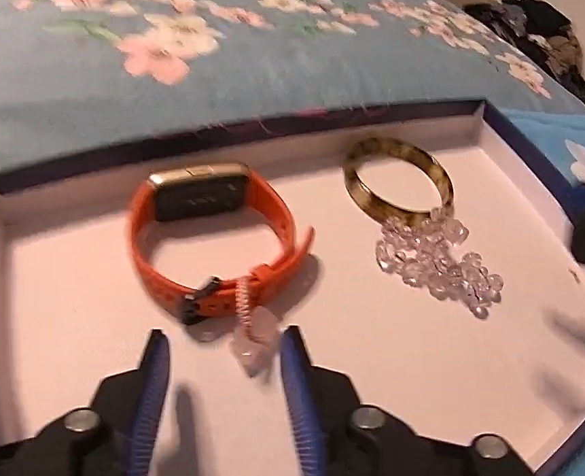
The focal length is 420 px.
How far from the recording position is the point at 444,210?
20.3 cm

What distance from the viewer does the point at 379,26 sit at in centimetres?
61.1

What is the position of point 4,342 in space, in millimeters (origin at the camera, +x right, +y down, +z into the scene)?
(-104, 40, 124)

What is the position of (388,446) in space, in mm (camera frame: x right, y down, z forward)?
(19, 38, 70)

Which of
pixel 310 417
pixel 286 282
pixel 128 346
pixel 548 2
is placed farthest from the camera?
pixel 548 2

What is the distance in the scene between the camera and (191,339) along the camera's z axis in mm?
144

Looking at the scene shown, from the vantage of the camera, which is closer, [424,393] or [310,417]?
[310,417]

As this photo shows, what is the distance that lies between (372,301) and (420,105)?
0.125 m

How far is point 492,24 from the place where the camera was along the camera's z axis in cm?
136.2

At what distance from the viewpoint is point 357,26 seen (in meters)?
0.584

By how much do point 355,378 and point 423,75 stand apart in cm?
45.7

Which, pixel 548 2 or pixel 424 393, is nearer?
pixel 424 393

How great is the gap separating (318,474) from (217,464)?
2.56 inches

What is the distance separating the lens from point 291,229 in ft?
0.533

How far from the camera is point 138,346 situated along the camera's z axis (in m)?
0.138

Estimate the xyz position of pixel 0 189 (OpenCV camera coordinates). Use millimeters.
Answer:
(-121, -21, 143)

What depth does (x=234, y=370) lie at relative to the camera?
0.140 metres

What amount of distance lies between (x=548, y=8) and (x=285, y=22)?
1397mm

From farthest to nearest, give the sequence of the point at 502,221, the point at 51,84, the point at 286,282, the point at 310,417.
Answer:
the point at 51,84, the point at 502,221, the point at 286,282, the point at 310,417

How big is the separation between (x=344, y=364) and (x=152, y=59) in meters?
0.337

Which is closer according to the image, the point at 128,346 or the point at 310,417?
the point at 310,417

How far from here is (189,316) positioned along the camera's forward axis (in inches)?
5.57

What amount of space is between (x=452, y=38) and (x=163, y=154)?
675 mm
